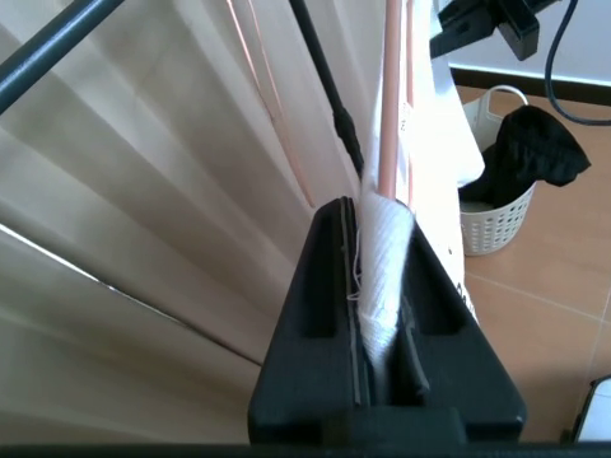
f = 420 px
Of the spot at (583, 252) and the spot at (231, 158), the lower depth value goes to the spot at (231, 158).
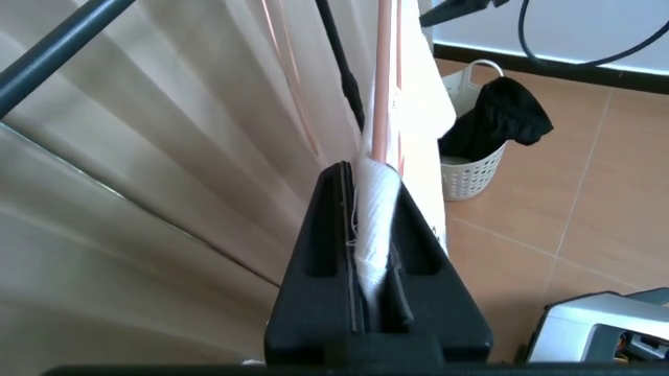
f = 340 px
Of the spot at (574, 85) and the spot at (162, 165), the lower depth value goes to the spot at (162, 165).
